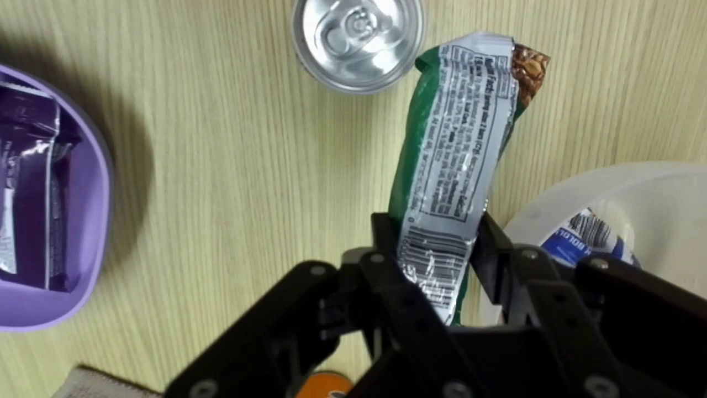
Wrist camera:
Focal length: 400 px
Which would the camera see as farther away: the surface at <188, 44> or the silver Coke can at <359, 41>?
The surface at <188, 44> is further.

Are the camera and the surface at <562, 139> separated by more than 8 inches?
yes

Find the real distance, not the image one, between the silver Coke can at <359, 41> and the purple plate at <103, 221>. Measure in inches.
It comes to 8.0 inches.

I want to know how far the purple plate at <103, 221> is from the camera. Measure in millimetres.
Depth: 257 millimetres.

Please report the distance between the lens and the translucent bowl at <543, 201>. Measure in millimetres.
Looks like 254 millimetres.

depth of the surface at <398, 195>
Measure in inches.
About 6.2 inches.

